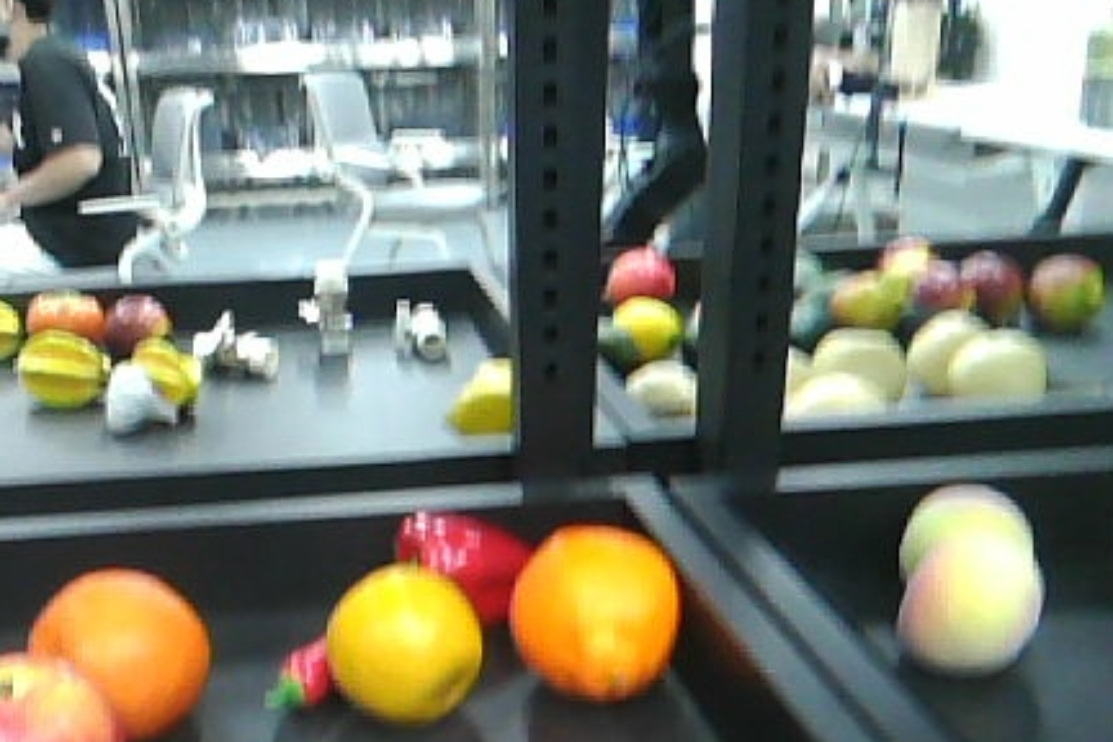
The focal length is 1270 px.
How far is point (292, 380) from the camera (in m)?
1.452
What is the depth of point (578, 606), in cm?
69.3
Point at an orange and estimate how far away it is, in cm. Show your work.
Pixel: (596, 593)
Opposite edges: (595, 526), (595, 699)
Size in pixels = 699 - 526 = 173 px
True size ≈ 10.0 cm
Distance = focal length · true size / size in pixels = 1270 · 10.0 / 173 = 73.4 cm
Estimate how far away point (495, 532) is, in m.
0.831
